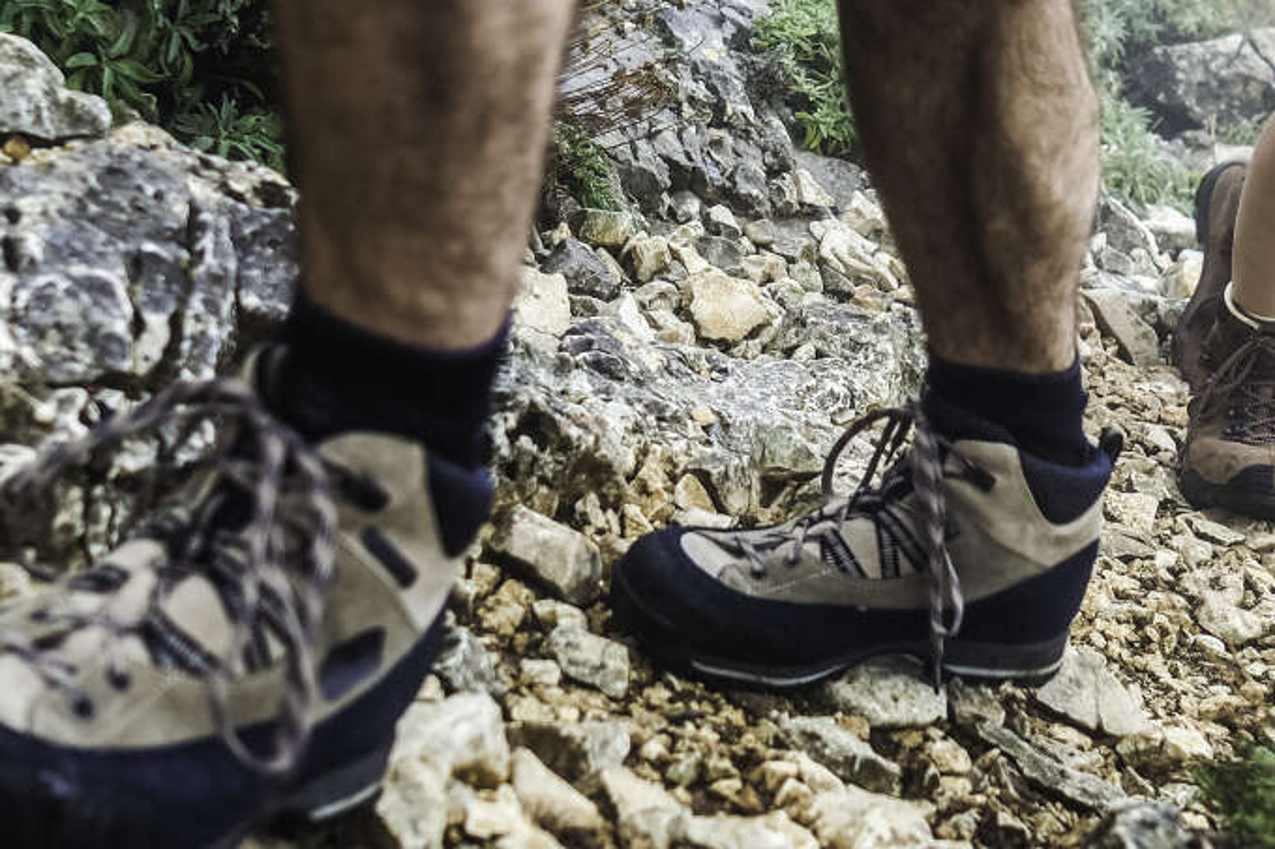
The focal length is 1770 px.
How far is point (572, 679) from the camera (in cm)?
93.1
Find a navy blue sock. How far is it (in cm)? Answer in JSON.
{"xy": [385, 385], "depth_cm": 68.2}
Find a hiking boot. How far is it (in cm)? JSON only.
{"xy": [167, 670], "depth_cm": 66.7}
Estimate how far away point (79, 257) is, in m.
0.948
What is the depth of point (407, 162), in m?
0.645
